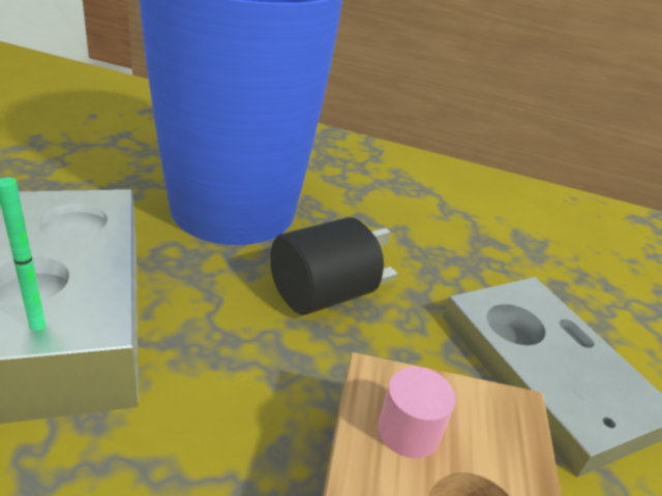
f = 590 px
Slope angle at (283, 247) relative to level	90°
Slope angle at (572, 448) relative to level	90°
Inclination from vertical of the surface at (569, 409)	90°
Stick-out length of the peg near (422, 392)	2.0 cm
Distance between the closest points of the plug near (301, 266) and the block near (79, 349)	6.5 cm
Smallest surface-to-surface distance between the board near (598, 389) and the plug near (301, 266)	3.0 cm
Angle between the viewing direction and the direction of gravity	54°
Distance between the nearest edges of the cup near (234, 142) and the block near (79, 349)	2.3 cm
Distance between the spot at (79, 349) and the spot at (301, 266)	10.2 cm
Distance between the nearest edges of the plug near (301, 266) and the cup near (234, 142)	2.9 cm
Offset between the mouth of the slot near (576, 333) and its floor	0.5 cm
